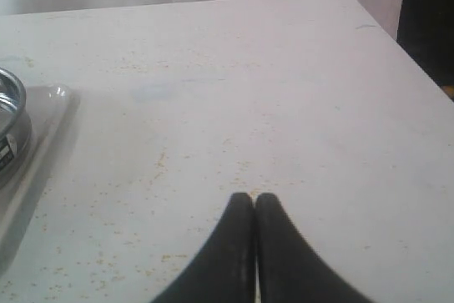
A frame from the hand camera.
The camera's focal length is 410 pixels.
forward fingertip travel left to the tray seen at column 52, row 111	0.318 meters
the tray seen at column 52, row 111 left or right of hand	left
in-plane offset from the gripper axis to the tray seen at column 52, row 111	0.206 meters left, 0.078 meters down
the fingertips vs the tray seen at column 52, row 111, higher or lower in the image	lower
